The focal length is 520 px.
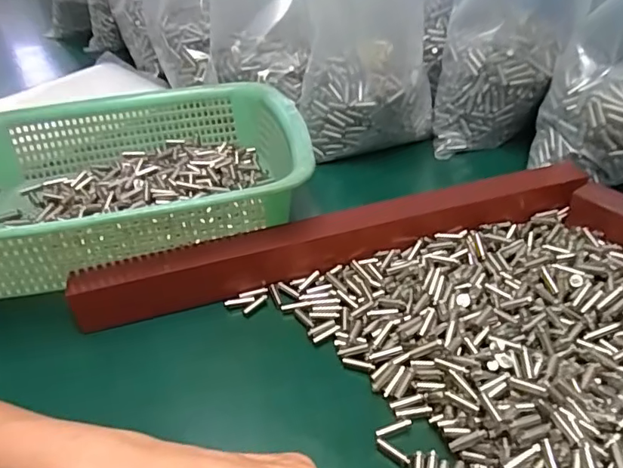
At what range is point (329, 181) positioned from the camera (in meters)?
0.548

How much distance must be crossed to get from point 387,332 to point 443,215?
0.374 feet

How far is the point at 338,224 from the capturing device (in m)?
0.385

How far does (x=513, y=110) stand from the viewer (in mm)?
500

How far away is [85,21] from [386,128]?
1.973ft

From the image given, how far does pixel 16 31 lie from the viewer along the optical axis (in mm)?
1257

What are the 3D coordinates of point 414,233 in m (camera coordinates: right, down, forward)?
(0.080, -0.001, 0.404)

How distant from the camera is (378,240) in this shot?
0.399m

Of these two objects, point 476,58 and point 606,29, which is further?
point 476,58

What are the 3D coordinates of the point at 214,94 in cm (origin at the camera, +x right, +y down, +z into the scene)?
(-9.5, -13.8, 52.1)

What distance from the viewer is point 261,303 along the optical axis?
1.246ft

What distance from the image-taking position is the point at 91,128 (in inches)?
20.21

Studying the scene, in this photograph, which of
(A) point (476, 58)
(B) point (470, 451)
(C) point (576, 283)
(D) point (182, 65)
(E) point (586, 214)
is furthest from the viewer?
(D) point (182, 65)

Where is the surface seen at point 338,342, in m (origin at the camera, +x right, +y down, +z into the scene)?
(0.018, 0.071, 0.343)

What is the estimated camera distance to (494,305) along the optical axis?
1.111 ft

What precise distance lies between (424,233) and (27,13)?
4.064 ft

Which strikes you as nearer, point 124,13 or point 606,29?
point 606,29

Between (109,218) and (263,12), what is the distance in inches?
12.35

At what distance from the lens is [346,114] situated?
0.499 metres

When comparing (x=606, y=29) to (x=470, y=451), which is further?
(x=606, y=29)

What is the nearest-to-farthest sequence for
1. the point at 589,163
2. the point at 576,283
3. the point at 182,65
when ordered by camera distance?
the point at 576,283
the point at 589,163
the point at 182,65

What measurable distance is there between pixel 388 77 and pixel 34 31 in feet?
3.619

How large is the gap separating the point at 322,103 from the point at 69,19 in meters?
0.579
